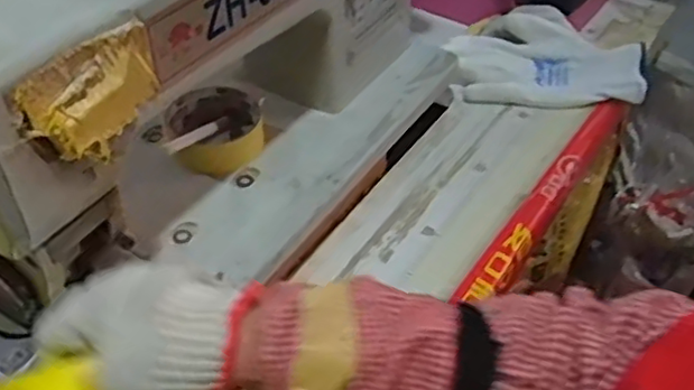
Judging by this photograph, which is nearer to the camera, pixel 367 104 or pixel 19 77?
pixel 19 77

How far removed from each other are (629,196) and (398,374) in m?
0.65

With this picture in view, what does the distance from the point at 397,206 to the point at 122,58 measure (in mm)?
311

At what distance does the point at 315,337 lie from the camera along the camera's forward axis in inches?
13.76

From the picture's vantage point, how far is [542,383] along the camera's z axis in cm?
35.0

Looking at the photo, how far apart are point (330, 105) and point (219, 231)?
17.6 cm

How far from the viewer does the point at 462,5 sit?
2.826 feet

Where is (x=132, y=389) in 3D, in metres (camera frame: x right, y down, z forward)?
(-0.101, 0.092, 0.338)

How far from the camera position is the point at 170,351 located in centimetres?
34.0

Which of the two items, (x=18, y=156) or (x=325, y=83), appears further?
(x=325, y=83)

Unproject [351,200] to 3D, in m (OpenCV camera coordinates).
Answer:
(0.004, 0.005, 0.642)

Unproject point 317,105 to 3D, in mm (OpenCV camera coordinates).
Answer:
(-27, -83, 666)

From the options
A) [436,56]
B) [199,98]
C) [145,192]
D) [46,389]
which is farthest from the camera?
[436,56]

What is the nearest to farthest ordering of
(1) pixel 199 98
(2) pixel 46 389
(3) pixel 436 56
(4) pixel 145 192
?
1. (2) pixel 46 389
2. (4) pixel 145 192
3. (1) pixel 199 98
4. (3) pixel 436 56

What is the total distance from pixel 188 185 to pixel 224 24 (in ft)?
0.48

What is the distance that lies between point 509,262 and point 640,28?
45.0 centimetres

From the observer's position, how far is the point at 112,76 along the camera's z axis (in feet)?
1.30

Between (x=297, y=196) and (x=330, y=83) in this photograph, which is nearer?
(x=297, y=196)

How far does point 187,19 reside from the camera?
44.3cm

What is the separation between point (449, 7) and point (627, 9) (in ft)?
0.76

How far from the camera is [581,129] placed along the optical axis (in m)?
0.75

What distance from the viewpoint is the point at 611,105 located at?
2.483ft

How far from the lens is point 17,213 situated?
1.274ft
